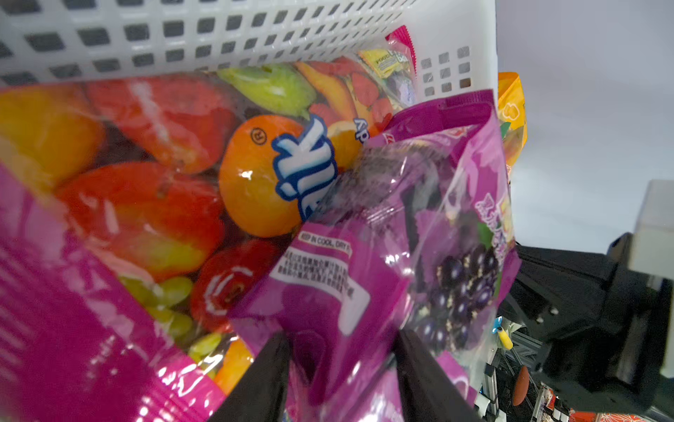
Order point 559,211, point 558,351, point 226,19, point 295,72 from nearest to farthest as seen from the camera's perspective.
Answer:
point 226,19, point 295,72, point 558,351, point 559,211

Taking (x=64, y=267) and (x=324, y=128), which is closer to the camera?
(x=64, y=267)

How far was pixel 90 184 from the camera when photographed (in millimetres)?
67

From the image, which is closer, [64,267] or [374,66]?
[64,267]

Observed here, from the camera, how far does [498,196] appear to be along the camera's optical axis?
121mm

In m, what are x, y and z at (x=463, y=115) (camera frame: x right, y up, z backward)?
(0.062, 0.044, -0.119)

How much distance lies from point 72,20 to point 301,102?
0.227 ft

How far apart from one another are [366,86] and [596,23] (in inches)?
18.62

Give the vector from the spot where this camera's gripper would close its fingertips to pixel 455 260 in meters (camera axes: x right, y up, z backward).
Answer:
(0.051, 0.029, -0.009)

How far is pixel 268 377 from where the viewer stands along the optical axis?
0.211ft

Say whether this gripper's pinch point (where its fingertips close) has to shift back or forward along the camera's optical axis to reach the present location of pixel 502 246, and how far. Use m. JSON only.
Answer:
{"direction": "forward", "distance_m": 0.034}

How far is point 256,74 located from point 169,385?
0.122m

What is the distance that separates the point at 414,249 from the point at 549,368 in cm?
14.8

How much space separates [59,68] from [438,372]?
0.137 meters

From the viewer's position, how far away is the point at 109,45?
73mm

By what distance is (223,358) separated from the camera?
105 mm

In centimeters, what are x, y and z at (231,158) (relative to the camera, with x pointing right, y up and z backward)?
(-4.1, 1.7, -8.9)

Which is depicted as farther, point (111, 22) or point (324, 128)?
point (324, 128)

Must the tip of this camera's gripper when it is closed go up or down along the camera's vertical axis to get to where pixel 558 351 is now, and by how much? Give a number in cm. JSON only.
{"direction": "down", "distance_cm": 3.7}

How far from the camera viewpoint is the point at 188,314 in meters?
0.092

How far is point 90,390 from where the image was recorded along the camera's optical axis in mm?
75

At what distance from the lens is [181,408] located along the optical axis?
9.6cm

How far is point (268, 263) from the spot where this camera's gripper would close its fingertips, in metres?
0.044

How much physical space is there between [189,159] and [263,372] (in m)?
0.067

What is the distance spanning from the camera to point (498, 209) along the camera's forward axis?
0.123 m

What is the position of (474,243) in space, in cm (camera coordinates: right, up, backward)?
(6.4, -1.6, -11.4)

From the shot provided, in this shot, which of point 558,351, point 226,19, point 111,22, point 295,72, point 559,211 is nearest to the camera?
point 111,22
